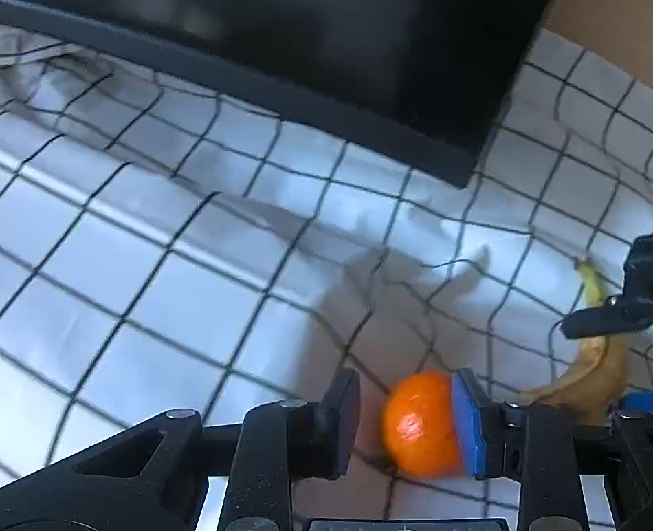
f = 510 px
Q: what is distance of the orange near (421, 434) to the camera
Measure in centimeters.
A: 19.7 centimeters
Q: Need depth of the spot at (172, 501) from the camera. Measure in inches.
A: 2.8 inches
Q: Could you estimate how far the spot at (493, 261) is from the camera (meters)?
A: 0.318 meters
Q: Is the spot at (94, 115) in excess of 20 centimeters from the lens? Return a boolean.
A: True
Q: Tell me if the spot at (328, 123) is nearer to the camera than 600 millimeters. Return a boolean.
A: True
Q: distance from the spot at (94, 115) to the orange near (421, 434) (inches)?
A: 11.2 inches
